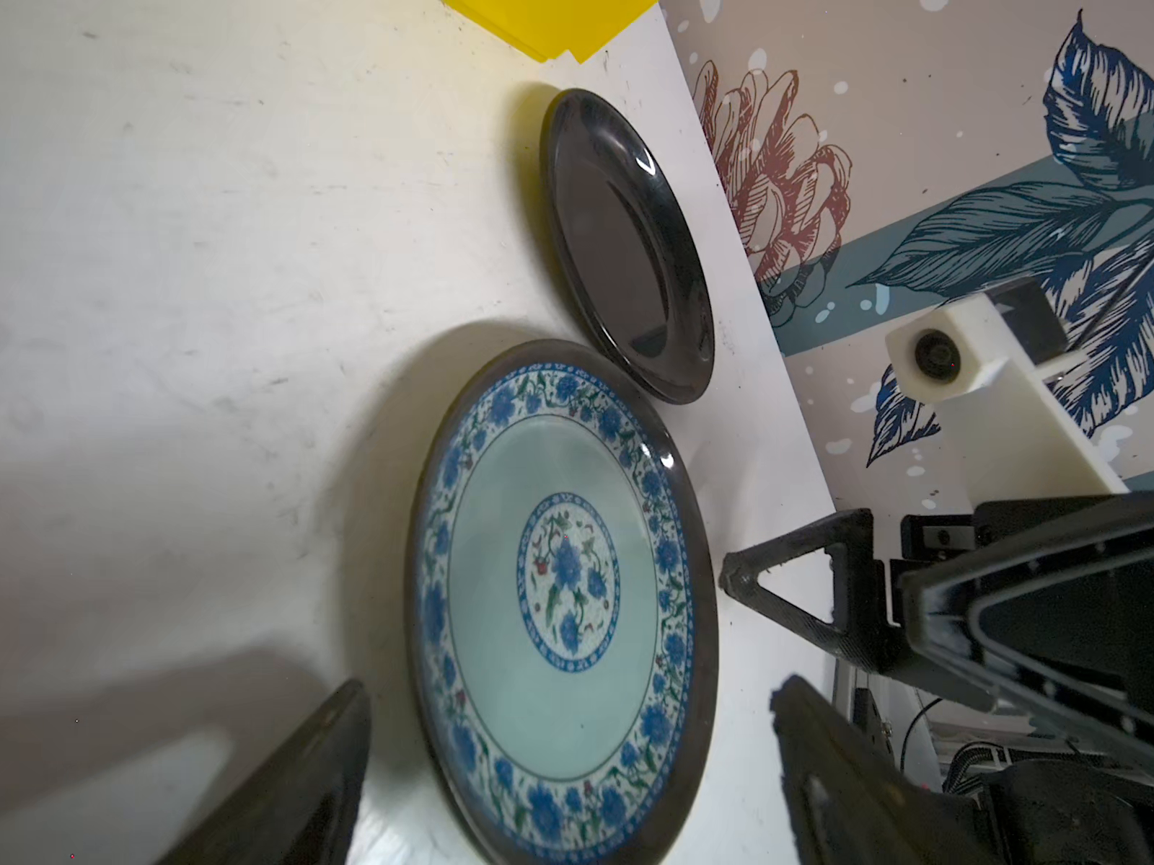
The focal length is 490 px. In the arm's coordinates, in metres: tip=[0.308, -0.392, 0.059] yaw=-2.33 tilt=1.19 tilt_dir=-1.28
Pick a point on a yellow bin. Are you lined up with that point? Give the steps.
Yellow bin: pixel (547, 28)
Spot straight below the gripper: (454, 696)
Gap right in the picture ≈ 0.003 m
Gap up in the picture ≈ 0.250 m
Picture right, in the arm's axes = (cos(yaw), sin(yaw)) = (cos(-2.33), sin(-2.33)) = (-0.688, -0.725)
Picture up, in the arm's axes = (-sin(yaw), cos(yaw)) = (0.725, -0.688)
Move = gap right × picture right + gap up × picture up = 0.003 × (-0.688, -0.725) + 0.250 × (0.725, -0.688) = (0.179, -0.174) m
Target = tip + move = (0.308, -0.392) + (0.179, -0.174) = (0.487, -0.566) m
Distance to move = √(0.179² + (-0.174)²) = 0.250 m
Lined up (within 0.02 m)? 0.250 ≥ 0.02, so no
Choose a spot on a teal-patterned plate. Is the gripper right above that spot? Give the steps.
Teal-patterned plate: pixel (561, 610)
Spot straight below the gripper: (454, 696)
Gap right in the picture ≈ 0.046 m
Gap up in the picture ≈ 0.023 m
Picture right, in the arm's axes = (cos(yaw), sin(yaw)) = (cos(-2.33), sin(-2.33)) = (-0.688, -0.725)
Picture up, in the arm's axes = (-sin(yaw), cos(yaw)) = (0.725, -0.688)
Move = gap right × picture right + gap up × picture up = 0.046 × (-0.688, -0.725) + 0.023 × (0.725, -0.688) = (-0.015, -0.049) m
Target = tip + move = (0.308, -0.392) + (-0.015, -0.049) = (0.293, -0.441) m
Distance to move = √((-0.015)² + (-0.049)²) = 0.051 m
Lined up (within 0.02 m)? 0.051 ≥ 0.02, so no
